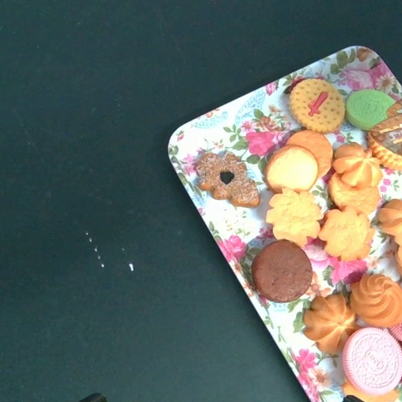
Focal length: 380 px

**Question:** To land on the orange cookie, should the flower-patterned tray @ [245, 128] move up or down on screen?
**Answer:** down

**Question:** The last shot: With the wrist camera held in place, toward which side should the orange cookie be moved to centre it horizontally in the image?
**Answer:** left

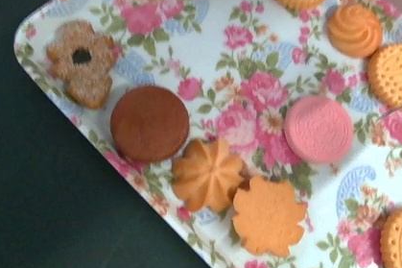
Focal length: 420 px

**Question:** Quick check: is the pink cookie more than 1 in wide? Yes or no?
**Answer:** yes

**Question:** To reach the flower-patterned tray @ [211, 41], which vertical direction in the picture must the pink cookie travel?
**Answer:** up

